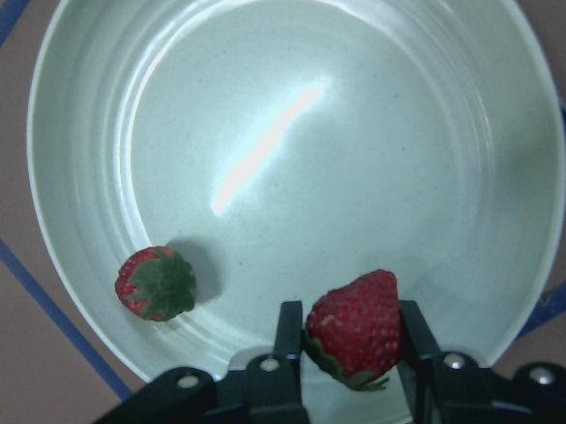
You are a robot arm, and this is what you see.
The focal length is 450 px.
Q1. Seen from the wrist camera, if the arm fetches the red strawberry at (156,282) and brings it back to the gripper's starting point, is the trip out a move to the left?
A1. yes

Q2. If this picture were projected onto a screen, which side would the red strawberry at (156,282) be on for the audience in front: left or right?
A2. left

